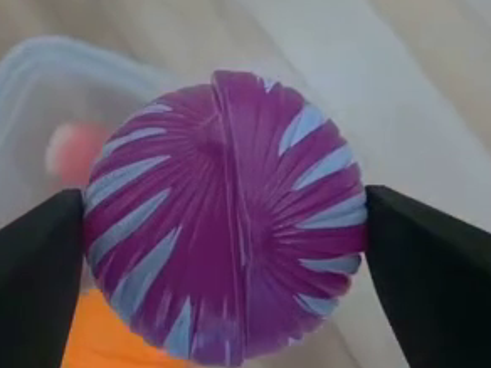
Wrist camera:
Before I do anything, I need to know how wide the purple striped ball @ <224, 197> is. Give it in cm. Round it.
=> Approximately 5 cm.
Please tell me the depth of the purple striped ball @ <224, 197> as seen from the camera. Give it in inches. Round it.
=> Approximately 4 in.
